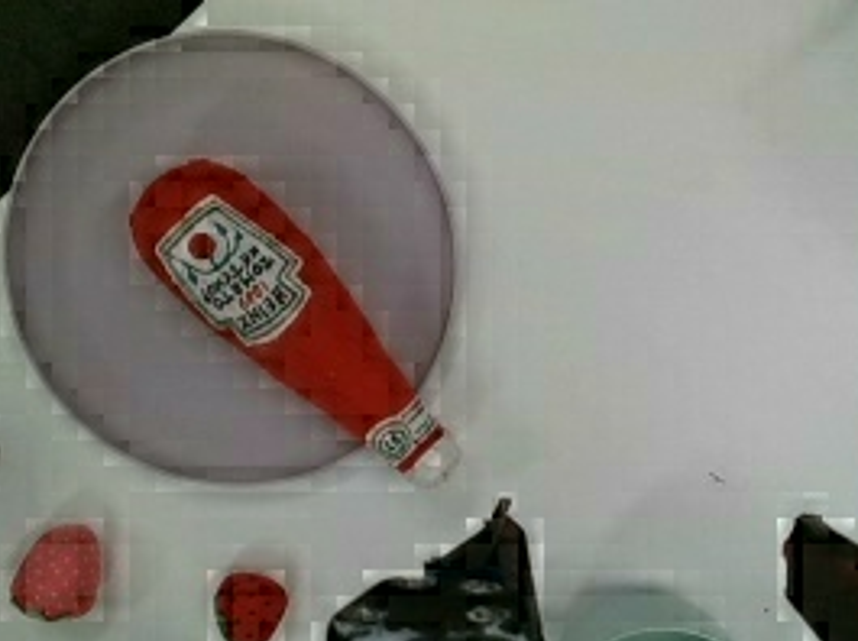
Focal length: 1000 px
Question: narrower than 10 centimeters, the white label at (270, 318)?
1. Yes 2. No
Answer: 1

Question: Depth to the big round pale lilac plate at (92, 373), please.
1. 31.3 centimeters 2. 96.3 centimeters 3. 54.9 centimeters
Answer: 3

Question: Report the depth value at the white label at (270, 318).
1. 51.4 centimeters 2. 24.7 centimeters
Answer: 1

